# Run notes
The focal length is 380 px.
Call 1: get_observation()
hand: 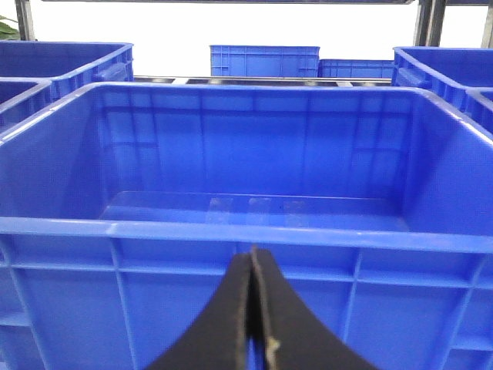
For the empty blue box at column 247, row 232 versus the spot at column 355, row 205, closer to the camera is the empty blue box at column 247, row 232.
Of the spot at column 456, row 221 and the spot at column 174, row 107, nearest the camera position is the spot at column 456, row 221.
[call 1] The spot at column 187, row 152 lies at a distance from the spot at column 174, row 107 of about 7 cm.
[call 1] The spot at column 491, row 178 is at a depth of 32 cm.
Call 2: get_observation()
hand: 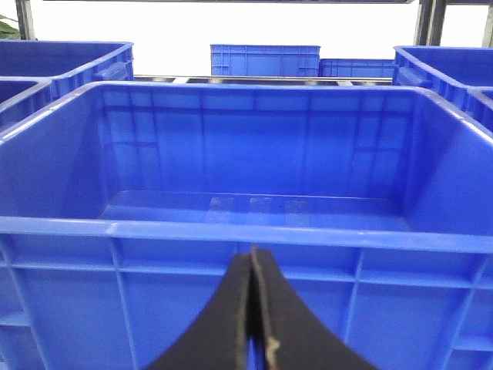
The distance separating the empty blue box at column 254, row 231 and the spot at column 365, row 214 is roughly 34 cm.
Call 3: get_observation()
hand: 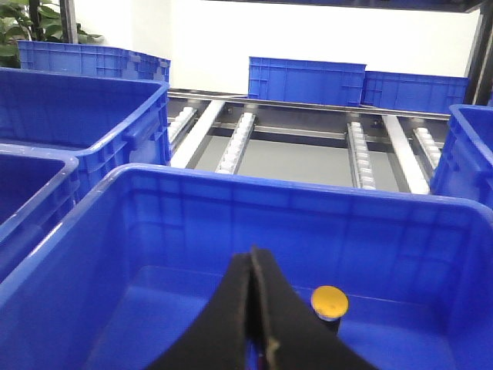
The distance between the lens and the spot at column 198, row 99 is 112 cm.
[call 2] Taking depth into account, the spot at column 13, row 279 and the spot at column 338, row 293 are 19 cm apart.
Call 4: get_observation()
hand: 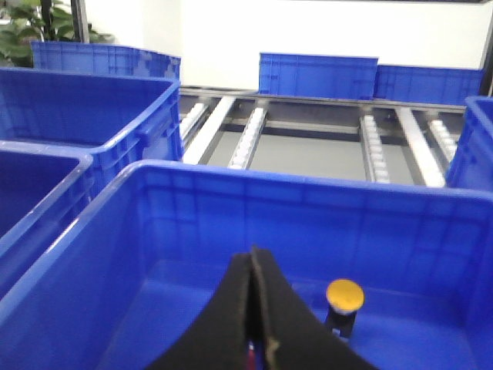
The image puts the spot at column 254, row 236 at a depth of 49 cm.
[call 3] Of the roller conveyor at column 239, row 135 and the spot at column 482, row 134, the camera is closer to the spot at column 482, row 134.
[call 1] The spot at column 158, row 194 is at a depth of 56 cm.
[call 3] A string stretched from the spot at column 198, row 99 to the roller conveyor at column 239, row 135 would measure 23 cm.
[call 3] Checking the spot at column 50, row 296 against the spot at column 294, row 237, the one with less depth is the spot at column 50, row 296.
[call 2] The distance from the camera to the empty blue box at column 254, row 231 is 21 cm.
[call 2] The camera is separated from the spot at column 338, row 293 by 22 cm.
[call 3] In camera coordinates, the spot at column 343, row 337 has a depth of 45 cm.
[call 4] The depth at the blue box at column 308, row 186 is 44 cm.
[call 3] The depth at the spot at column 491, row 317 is 36 cm.
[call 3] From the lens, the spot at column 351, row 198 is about 43 cm away.
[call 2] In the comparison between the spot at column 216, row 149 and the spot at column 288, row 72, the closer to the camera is the spot at column 216, row 149.
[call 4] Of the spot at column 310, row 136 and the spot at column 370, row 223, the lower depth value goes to the spot at column 370, row 223.
